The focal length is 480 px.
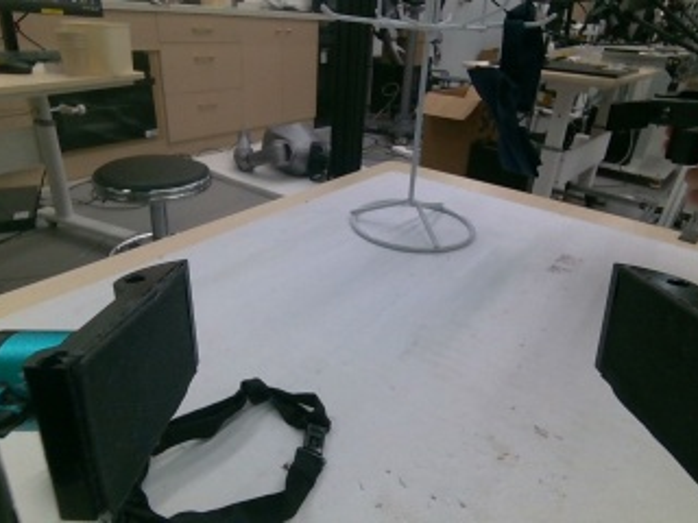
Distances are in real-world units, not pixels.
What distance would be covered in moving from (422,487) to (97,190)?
129.9 centimetres

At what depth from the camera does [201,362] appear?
1.019 feet

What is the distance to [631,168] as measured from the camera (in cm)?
292.3

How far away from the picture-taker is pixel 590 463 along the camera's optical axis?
0.839ft

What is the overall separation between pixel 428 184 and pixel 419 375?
40.7 cm

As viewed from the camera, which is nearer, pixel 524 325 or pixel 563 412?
pixel 563 412

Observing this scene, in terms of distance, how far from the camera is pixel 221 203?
7.344ft

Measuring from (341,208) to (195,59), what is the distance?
8.540 ft

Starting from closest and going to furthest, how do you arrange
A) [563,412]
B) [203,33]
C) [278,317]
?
[563,412] < [278,317] < [203,33]

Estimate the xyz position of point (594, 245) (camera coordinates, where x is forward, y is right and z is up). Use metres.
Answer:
(0.515, 0.268, 0.018)

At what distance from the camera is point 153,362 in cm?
7.5

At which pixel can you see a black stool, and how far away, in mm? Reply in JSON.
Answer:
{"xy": [151, 177], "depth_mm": 1297}

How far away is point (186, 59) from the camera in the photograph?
271.3cm

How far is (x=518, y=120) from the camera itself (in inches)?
17.62

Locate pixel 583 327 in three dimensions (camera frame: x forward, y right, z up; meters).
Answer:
(0.372, 0.185, -0.052)

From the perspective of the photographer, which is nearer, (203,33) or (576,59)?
(576,59)

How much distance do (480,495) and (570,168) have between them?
2221 mm

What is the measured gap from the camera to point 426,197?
61.8 cm

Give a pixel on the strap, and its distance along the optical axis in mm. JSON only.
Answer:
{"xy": [308, 434], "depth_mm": 255}
